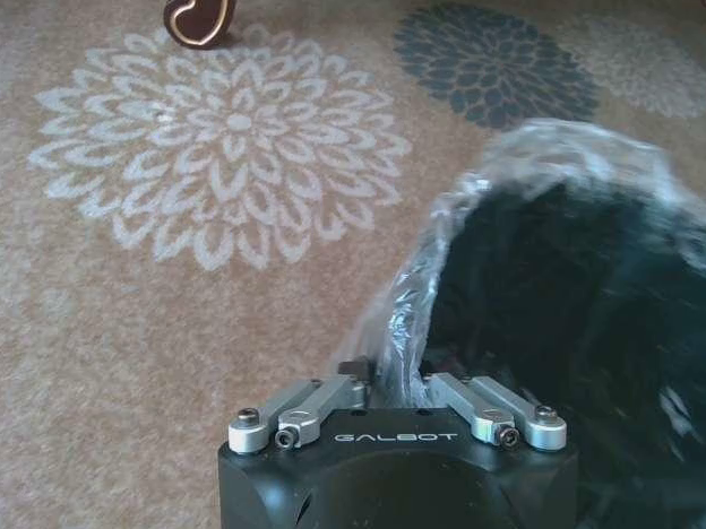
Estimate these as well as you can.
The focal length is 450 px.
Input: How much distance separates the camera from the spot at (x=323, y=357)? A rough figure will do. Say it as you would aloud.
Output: seventeen inches
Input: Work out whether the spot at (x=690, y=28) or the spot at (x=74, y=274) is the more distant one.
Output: the spot at (x=690, y=28)
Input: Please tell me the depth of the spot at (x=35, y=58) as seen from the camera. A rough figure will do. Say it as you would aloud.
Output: twenty-two inches
